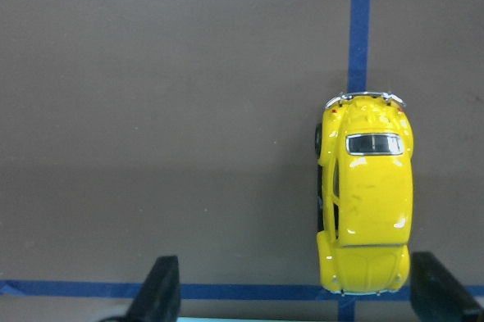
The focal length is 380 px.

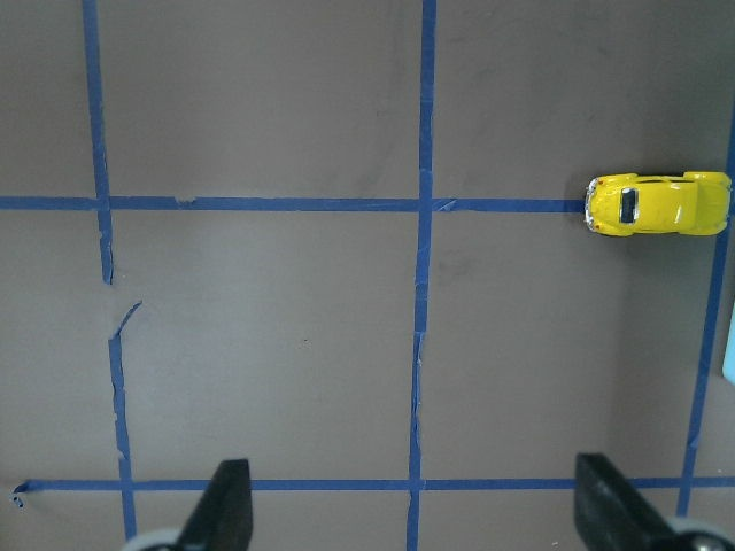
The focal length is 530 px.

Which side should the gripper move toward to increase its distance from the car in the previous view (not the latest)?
left
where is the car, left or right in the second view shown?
right
